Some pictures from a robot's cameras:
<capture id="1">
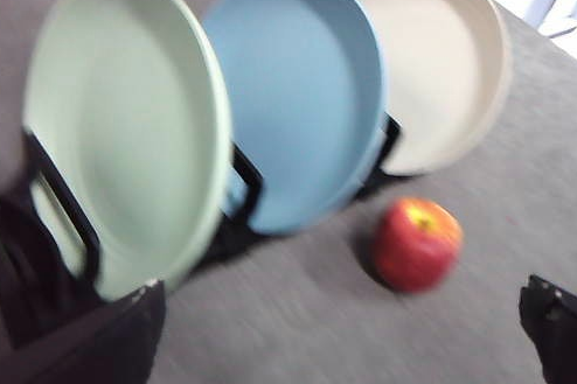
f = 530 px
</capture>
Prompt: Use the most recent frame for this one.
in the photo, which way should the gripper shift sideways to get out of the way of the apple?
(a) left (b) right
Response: (a) left

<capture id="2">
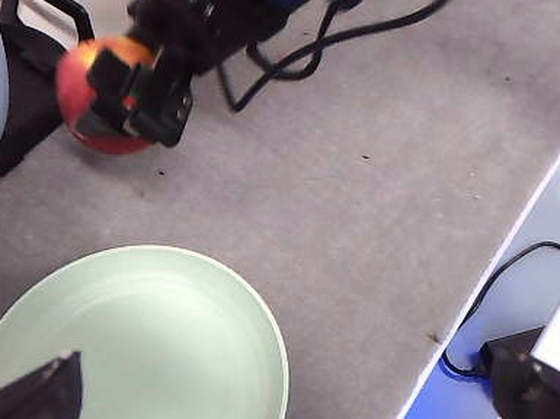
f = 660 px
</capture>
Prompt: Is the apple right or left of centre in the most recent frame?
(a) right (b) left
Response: (b) left

